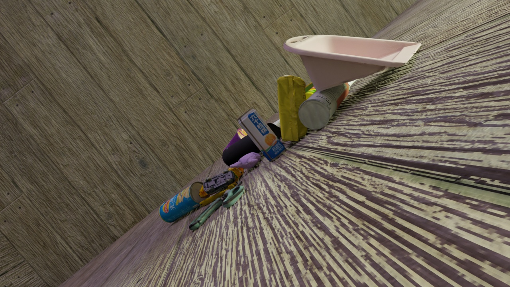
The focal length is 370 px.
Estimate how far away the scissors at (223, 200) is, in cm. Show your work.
Edges: (190, 229), (243, 186)
Physical size across the line of sight ≈ 15.5 cm
Size in the image = √((243 − 190)² + (229 − 186)²) = 68 px
Depth = focal length × physical size / size in the image = 370 × 15.5 / 68 = 84.3 cm
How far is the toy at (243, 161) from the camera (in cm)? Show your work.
Edges: (229, 167), (261, 156)
Physical size across the line of sight ≈ 9.4 cm
Size in the image = √((261 − 229)² + (167 − 156)²) = 34 px
Depth = focal length × physical size / size in the image = 370 × 9.4 / 34 = 102.3 cm
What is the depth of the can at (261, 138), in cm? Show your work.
Edges: (245, 112), (280, 155)
Physical size across the line of sight ≈ 13.4 cm
Size in the image = √((280 − 245)² + (155 − 112)²) = 55 px
Depth = focal length × physical size / size in the image = 370 × 13.4 / 55 = 90.1 cm
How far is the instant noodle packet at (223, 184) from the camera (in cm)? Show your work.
Edges: (199, 191), (244, 171)
Physical size across the line of sight ≈ 14.3 cm
Size in the image = √((244 − 199)² + (191 − 171)²) = 49 px
Depth = focal length × physical size / size in the image = 370 × 14.3 / 49 = 108.0 cm
